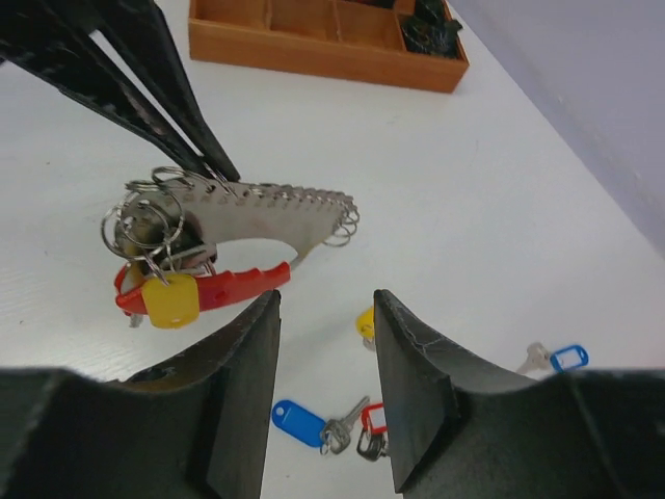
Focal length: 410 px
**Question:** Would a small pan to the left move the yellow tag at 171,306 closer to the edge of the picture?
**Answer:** No.

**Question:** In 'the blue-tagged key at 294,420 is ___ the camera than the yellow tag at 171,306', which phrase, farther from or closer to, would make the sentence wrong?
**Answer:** Closer to.

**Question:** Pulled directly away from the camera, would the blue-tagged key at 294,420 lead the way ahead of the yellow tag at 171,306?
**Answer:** Yes.

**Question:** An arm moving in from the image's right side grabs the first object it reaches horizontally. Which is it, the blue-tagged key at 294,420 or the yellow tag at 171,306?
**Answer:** The blue-tagged key.

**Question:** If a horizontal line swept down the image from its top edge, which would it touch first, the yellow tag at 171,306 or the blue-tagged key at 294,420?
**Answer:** The yellow tag.

